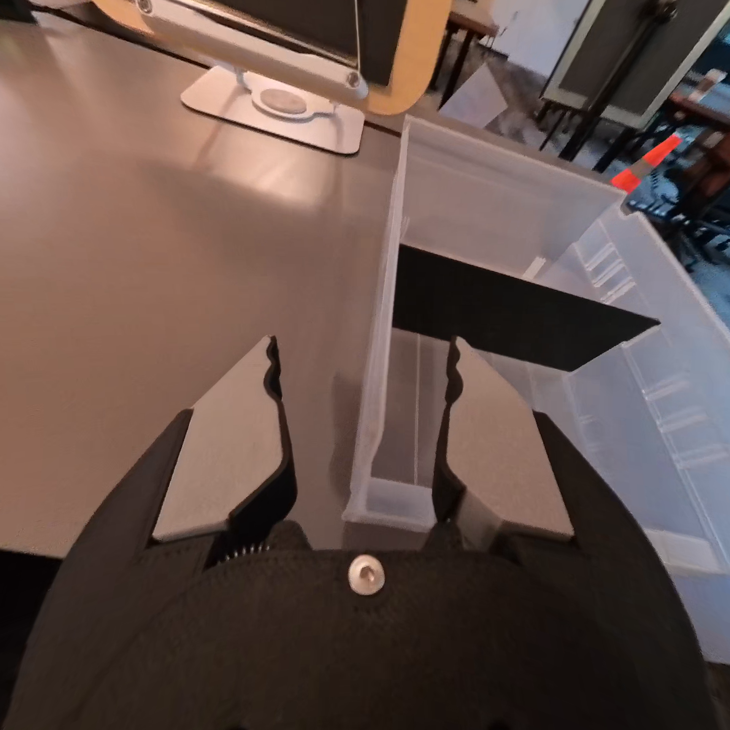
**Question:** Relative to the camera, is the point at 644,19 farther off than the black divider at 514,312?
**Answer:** yes

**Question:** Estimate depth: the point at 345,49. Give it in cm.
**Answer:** Maybe 30.2 centimeters.

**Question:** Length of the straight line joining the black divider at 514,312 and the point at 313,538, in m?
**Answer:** I get 0.204 meters.

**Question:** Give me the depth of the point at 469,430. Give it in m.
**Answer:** The depth is 0.083 meters.

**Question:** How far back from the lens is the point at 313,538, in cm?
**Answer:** It's roughly 16.6 centimeters from the lens.

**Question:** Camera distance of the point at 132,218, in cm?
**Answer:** About 25.8 centimeters from the camera.

